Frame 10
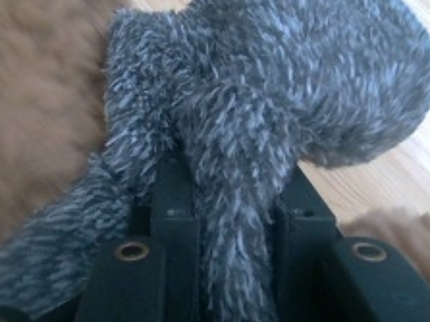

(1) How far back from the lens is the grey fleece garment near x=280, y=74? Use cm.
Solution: 9.5 centimetres.
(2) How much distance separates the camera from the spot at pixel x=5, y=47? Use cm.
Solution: 21.8 centimetres.
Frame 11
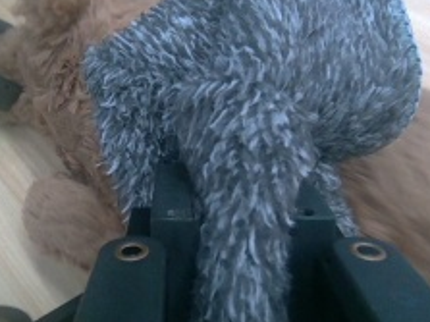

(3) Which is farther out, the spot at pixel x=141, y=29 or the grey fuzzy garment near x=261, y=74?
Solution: The spot at pixel x=141, y=29.
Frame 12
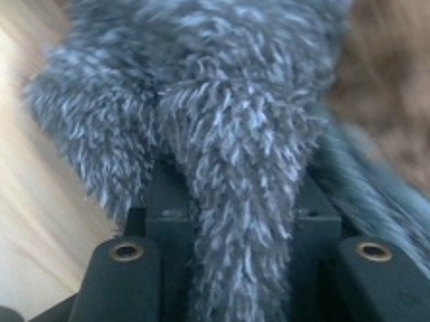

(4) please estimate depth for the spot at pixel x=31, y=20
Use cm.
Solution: 21.5 centimetres.
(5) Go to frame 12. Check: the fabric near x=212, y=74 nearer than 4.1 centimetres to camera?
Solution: No.
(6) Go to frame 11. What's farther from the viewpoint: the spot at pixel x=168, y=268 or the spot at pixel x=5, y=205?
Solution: The spot at pixel x=5, y=205.
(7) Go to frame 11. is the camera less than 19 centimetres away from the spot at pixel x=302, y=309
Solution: Yes.
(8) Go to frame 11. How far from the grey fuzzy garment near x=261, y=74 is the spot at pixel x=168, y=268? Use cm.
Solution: 4.6 centimetres.
